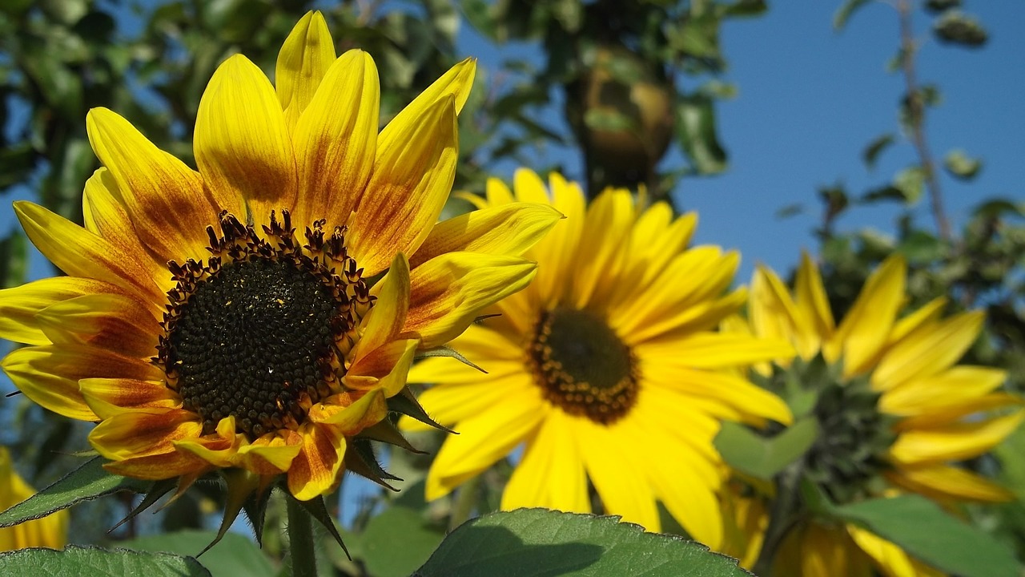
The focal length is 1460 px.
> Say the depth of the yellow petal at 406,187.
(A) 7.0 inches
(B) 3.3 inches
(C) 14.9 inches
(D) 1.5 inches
C
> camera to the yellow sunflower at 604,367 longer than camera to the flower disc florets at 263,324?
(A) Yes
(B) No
A
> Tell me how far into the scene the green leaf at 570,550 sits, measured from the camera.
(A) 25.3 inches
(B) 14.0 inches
B
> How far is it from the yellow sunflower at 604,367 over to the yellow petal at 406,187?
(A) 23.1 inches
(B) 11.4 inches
B
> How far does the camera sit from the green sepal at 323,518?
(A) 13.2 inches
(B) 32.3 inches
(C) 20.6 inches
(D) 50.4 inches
A
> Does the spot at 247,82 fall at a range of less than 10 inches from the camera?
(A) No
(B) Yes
A
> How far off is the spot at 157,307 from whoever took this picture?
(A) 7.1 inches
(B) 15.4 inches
B
